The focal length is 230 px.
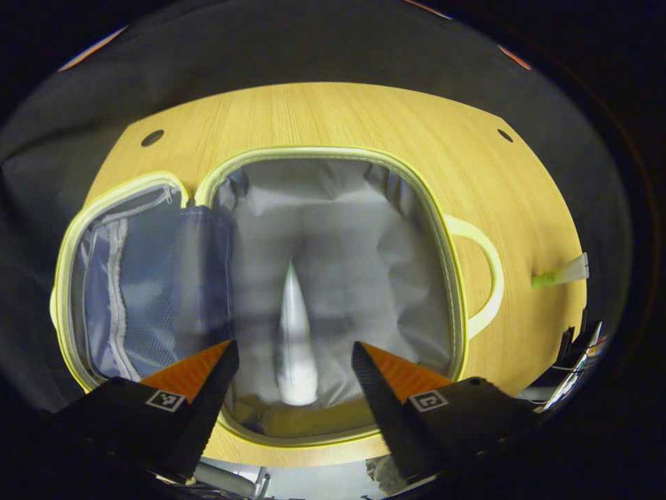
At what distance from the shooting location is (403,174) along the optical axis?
8.36 inches

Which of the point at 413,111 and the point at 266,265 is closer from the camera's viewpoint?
the point at 266,265

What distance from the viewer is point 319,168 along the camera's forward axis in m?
0.223

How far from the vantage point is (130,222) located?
0.624 ft

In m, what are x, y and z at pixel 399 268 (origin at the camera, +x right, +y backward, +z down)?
(0.075, -0.239, 0.023)

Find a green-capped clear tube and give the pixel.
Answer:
(559,276)

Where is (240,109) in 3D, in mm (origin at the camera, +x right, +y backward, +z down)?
(-163, -320, -313)

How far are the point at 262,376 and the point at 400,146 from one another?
0.402 metres

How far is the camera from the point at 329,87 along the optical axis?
0.368m

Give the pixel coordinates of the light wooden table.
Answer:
(336, 118)

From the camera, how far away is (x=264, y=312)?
20.2 cm

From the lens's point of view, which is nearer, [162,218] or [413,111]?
[162,218]

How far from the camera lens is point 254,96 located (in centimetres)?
33.9

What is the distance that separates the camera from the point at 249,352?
181 mm

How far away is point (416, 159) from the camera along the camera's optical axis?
31.3 cm

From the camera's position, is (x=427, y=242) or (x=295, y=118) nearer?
(x=427, y=242)

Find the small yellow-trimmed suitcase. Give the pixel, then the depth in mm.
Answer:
[454, 278], 174 mm

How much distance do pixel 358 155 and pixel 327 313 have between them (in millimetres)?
186

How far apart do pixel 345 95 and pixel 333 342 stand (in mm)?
497

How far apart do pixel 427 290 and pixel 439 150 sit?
0.288 meters
